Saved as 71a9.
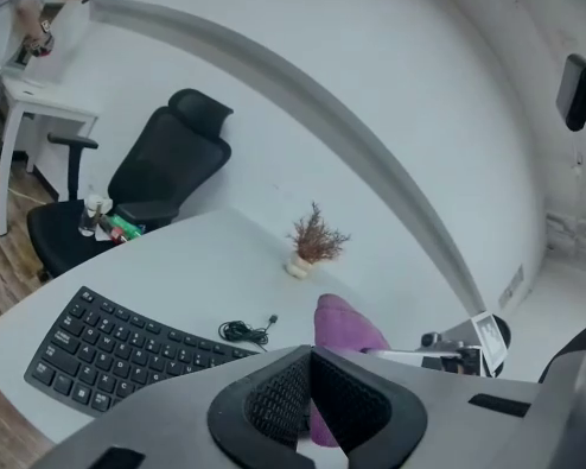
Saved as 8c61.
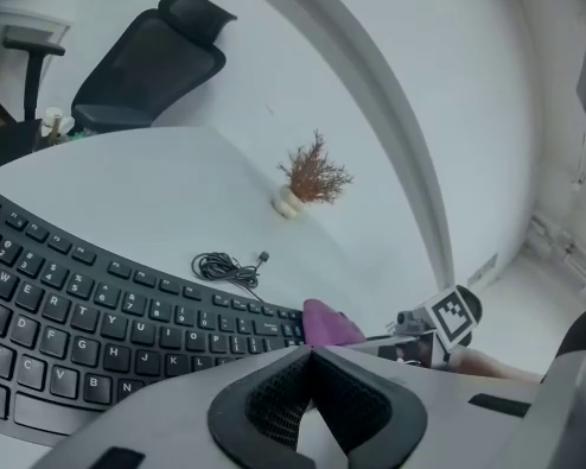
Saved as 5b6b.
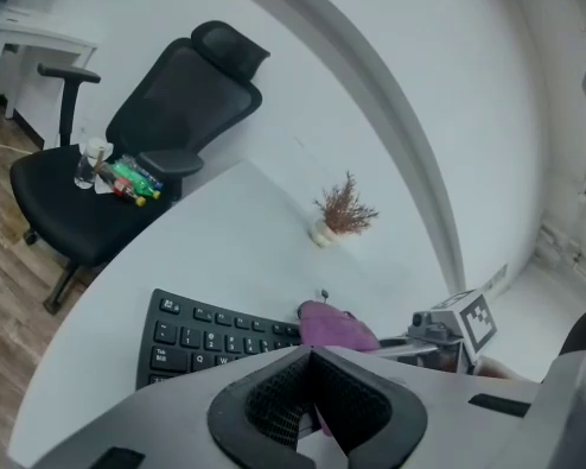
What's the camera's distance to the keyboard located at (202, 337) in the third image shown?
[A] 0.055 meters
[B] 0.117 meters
B

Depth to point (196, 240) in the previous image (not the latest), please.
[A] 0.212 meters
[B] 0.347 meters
A

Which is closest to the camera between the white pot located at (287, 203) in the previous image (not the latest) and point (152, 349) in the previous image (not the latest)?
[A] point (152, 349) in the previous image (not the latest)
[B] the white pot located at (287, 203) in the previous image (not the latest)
A

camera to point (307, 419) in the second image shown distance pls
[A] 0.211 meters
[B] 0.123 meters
B

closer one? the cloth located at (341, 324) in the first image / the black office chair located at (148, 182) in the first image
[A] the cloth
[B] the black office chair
A

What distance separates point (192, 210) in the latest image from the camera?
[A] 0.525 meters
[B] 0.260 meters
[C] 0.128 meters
B

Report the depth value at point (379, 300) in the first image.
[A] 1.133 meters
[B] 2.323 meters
A

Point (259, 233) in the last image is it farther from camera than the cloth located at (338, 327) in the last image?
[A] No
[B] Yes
B

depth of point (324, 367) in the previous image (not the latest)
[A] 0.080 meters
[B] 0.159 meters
A

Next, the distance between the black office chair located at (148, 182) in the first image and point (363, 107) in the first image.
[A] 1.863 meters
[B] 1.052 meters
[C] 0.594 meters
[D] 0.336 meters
B

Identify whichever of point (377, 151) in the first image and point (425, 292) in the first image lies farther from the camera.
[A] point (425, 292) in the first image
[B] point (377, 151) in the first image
A

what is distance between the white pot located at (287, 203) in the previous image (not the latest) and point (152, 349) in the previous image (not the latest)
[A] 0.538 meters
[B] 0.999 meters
A

